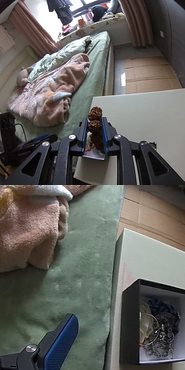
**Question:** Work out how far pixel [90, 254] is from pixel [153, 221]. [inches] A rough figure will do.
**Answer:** 37

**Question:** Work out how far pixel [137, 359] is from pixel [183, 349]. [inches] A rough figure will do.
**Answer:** 4

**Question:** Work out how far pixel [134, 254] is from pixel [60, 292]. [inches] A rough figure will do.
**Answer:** 6

